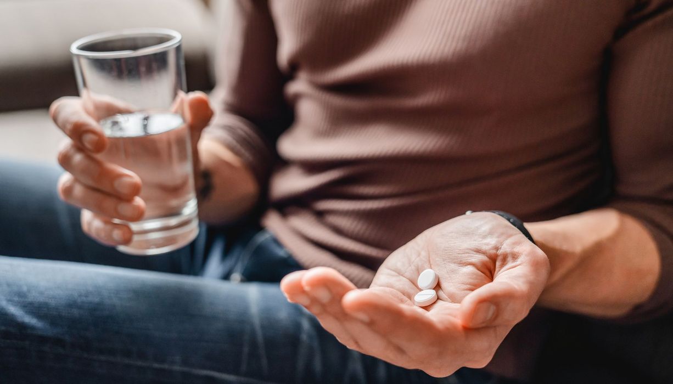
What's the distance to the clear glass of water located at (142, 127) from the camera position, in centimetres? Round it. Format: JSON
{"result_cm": 55}
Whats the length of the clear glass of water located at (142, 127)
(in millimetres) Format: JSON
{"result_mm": 140}
